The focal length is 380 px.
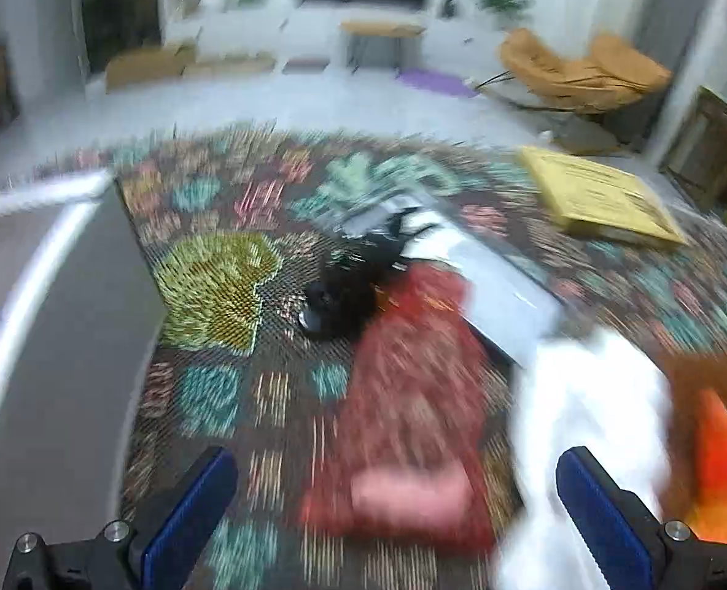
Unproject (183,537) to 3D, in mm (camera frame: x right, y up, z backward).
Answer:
(-44, -55, -69)

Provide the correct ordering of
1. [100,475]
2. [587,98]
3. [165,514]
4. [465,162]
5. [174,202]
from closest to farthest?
[165,514] < [100,475] < [174,202] < [465,162] < [587,98]

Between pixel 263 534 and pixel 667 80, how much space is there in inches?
91.84

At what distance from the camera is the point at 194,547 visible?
0.072m

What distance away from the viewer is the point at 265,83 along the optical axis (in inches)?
75.26

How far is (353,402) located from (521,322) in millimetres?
121

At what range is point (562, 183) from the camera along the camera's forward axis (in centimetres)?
32.0

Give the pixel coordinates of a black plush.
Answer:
(341, 299)

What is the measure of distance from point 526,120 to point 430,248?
2.073 m

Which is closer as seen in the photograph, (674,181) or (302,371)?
(302,371)

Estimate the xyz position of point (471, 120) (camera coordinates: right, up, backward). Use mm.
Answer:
(533, 913, -1750)

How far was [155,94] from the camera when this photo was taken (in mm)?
1878

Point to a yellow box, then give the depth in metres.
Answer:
[598,201], 0.312 metres

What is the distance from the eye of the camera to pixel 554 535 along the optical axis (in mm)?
103

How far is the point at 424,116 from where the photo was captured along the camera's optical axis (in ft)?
5.636

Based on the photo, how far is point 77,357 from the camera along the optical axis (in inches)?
4.72

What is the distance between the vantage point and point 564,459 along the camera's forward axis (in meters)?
0.094

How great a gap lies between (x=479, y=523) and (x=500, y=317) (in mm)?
126

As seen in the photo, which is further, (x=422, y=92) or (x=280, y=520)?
(x=422, y=92)
